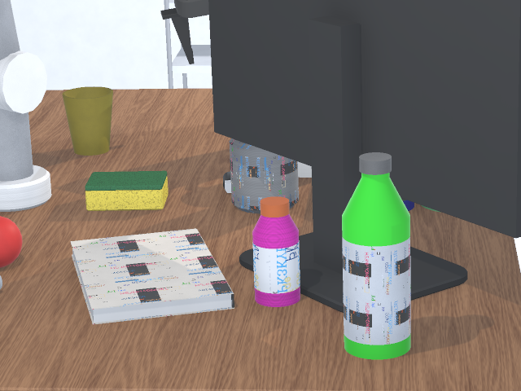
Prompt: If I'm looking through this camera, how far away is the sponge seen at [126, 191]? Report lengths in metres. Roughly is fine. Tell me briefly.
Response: Roughly 1.9 meters.

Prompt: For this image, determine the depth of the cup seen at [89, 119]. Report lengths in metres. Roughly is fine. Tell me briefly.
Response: 2.1 meters, roughly.

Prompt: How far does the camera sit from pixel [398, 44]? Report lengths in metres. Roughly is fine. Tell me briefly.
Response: 1.5 meters, roughly.

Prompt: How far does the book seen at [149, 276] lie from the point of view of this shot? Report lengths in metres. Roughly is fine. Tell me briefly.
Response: Maybe 1.6 meters.

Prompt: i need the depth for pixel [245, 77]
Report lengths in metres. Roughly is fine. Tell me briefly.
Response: 1.8 meters or so.

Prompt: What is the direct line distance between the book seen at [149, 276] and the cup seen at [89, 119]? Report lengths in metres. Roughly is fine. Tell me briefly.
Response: Just about 0.5 meters.

